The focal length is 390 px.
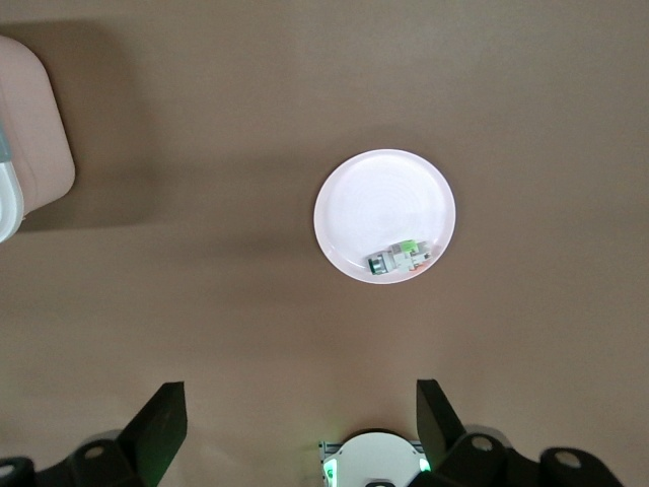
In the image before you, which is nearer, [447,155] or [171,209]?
[447,155]

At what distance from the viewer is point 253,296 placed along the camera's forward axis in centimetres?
58.9

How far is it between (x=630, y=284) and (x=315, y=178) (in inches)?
18.47

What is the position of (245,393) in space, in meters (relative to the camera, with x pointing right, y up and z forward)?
(-0.136, -0.248, 0.657)

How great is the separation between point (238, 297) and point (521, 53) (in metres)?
0.490

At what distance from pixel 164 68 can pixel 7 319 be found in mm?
483

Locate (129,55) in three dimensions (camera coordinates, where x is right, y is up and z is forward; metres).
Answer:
(-0.242, 0.233, 0.477)

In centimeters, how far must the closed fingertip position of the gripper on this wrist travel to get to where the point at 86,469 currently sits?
8.3

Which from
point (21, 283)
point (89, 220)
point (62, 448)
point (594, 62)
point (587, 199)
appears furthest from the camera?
point (62, 448)

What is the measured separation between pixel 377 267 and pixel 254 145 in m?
0.229

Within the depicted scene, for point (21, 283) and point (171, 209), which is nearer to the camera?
point (171, 209)

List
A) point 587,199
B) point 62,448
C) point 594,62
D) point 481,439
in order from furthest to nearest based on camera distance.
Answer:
point 62,448 → point 587,199 → point 594,62 → point 481,439

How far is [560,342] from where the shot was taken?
0.592 m

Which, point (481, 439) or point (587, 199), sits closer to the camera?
point (481, 439)

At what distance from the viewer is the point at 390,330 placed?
1.964ft

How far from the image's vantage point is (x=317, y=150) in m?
0.507

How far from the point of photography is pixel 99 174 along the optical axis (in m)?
0.532

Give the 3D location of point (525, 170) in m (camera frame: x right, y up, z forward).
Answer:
(0.256, 0.096, 0.503)

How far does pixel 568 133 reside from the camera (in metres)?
0.484

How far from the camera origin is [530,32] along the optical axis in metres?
0.447

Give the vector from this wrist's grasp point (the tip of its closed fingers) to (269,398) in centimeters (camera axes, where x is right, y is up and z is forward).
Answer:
(-8.6, -19.8, 49.4)

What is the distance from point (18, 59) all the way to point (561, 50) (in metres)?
0.616

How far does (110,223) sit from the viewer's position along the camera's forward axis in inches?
21.95

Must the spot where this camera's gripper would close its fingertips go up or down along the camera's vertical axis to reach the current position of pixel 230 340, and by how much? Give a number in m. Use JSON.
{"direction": "down", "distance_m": 0.091}

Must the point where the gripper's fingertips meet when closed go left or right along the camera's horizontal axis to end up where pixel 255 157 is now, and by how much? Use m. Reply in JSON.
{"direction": "left", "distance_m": 0.083}

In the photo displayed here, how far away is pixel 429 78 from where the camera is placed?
1.541ft

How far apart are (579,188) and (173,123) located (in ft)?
1.750
